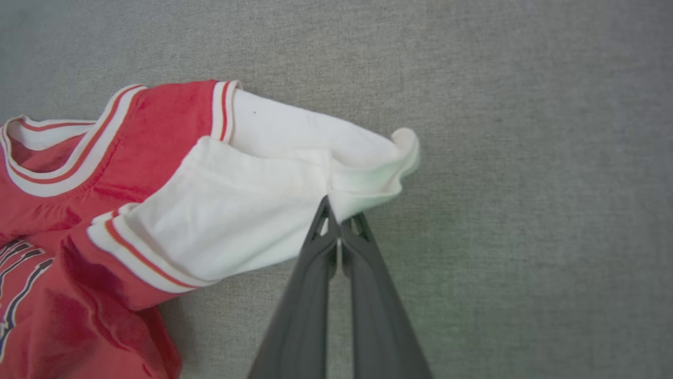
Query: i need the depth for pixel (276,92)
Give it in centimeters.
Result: 15.1 cm.
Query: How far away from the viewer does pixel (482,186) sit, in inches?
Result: 4.8 in.
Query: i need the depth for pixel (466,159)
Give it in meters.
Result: 0.125 m.
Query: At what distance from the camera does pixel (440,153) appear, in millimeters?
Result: 128 mm.
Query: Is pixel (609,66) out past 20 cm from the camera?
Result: Nope.
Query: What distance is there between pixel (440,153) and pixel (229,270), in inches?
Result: 4.7 in.
